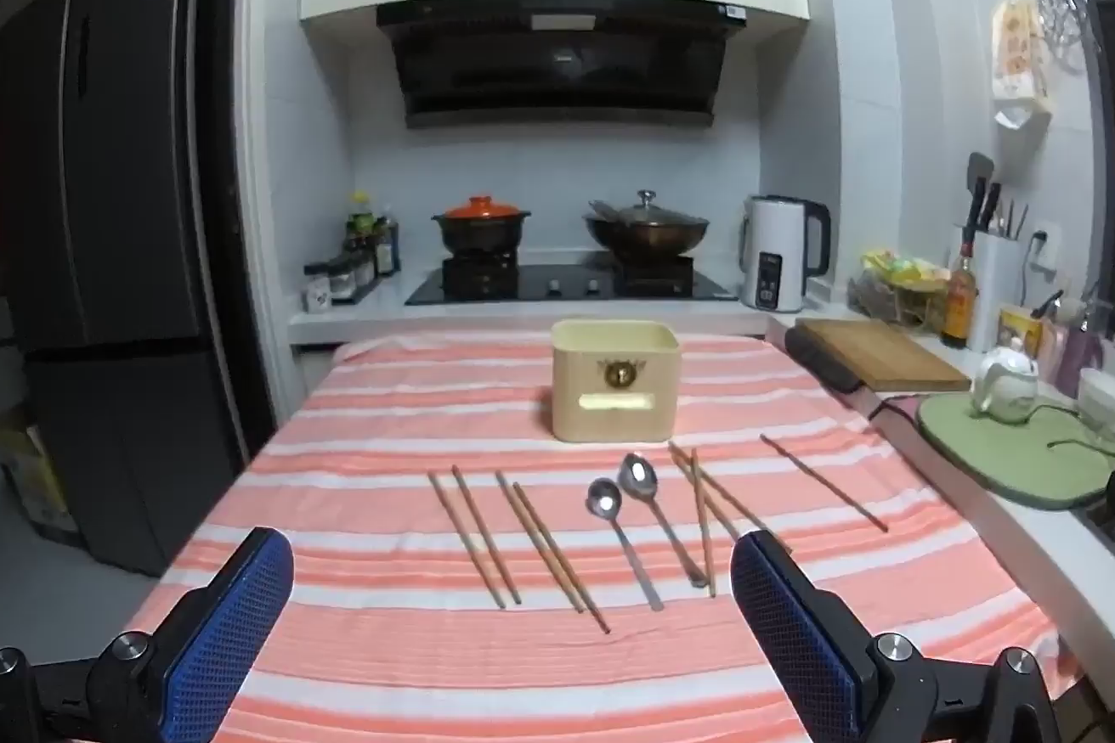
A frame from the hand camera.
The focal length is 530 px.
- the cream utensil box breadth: 6 inches
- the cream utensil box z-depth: 25 inches
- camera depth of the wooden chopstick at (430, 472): 24 inches
